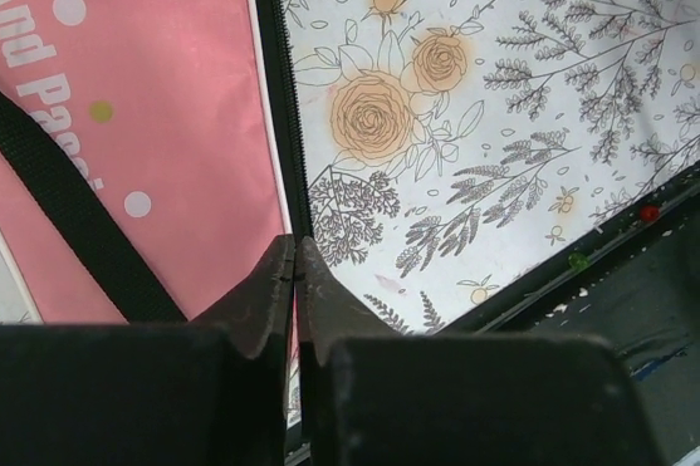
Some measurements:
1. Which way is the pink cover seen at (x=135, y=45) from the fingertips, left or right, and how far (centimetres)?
left: 6 cm
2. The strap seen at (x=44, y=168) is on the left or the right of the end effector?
left
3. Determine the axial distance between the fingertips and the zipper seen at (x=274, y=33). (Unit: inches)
approximately 4 in
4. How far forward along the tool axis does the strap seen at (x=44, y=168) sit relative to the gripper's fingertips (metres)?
approximately 0.04 m
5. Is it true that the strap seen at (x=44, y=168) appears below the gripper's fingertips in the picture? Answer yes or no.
no
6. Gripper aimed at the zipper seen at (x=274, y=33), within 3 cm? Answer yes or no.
yes
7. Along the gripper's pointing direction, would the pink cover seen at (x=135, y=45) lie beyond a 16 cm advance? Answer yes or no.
no
